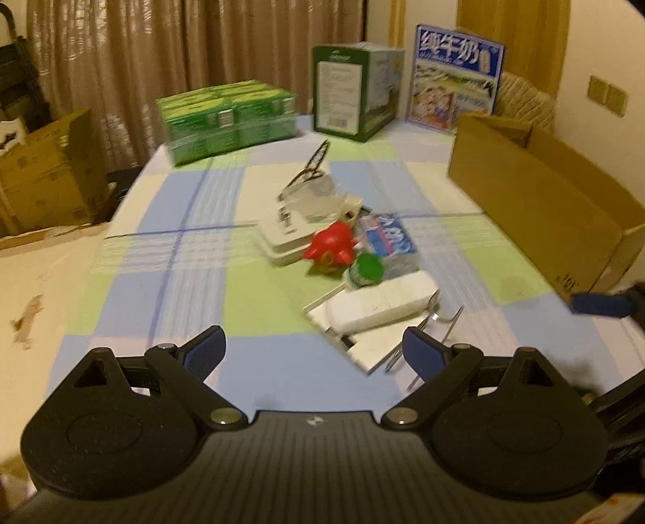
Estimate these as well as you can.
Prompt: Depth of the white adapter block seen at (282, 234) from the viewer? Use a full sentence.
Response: The range from the camera to the white adapter block seen at (282, 234) is 33.3 centimetres.

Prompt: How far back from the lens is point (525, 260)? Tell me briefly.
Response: The image puts point (525, 260) at a depth of 34.8 centimetres.

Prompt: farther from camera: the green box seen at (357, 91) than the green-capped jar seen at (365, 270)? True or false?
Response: true

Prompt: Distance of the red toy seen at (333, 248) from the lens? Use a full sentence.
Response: The z-distance from the camera to the red toy seen at (333, 248) is 30.3 centimetres.

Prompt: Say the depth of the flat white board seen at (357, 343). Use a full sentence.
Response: The depth of the flat white board seen at (357, 343) is 26.0 centimetres.

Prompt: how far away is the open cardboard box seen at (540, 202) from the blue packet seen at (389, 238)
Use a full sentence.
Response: The vector from the blue packet seen at (389, 238) to the open cardboard box seen at (540, 202) has a length of 21.5 centimetres.

